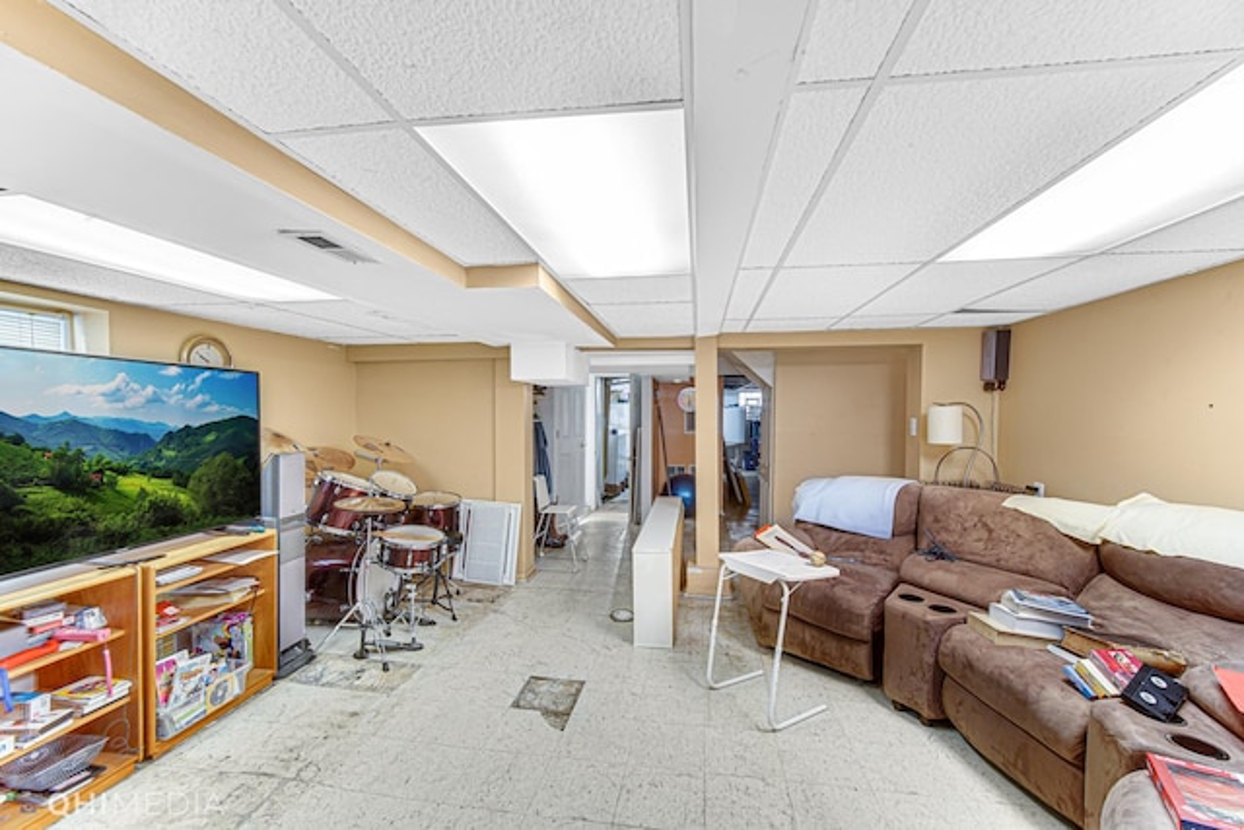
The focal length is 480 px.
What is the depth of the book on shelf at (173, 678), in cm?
222.9
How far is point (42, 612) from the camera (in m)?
1.906
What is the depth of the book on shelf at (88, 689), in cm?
197.1
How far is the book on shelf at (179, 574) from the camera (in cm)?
233.6
